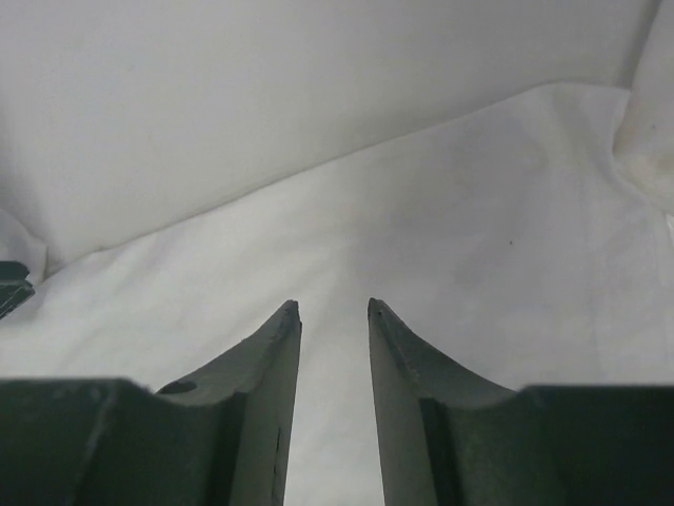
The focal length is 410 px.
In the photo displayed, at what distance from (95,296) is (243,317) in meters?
0.135

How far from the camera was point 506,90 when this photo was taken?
0.476 feet

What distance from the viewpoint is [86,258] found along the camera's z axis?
11.18 inches

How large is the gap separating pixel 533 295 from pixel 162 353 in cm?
22.7

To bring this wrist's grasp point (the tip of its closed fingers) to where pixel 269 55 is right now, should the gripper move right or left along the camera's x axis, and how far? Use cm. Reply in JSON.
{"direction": "left", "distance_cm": 3.0}

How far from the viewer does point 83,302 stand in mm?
298

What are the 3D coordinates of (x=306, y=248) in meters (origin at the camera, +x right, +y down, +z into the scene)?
(-0.015, -0.005, 0.199)

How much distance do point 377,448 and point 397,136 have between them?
0.152 meters

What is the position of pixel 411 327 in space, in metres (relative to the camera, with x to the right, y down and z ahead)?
(0.033, 0.031, 0.184)

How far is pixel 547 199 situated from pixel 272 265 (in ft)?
0.422

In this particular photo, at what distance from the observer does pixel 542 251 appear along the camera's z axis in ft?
0.498

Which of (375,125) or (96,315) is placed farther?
(96,315)

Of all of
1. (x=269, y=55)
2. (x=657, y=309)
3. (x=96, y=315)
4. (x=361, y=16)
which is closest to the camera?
(x=657, y=309)

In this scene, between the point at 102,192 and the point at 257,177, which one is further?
the point at 102,192

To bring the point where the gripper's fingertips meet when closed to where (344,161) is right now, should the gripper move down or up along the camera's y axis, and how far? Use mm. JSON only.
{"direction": "up", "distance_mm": 60}

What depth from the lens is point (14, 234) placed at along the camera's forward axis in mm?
319

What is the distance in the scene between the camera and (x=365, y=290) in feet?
0.622

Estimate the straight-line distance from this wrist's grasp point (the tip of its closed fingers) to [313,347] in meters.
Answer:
0.069

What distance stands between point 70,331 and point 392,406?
12.73 inches

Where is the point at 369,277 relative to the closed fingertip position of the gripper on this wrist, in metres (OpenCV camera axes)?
(0.015, -0.009, 0.038)

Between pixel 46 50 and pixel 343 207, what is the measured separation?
0.222m

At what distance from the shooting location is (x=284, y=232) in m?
0.202

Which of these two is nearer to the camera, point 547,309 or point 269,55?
point 547,309

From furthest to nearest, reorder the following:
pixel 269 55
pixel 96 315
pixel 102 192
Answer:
pixel 96 315 → pixel 102 192 → pixel 269 55

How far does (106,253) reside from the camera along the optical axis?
0.891ft

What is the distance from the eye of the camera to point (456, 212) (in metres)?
0.163

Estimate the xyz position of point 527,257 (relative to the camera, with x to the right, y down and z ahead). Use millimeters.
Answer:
(72, 0, 155)
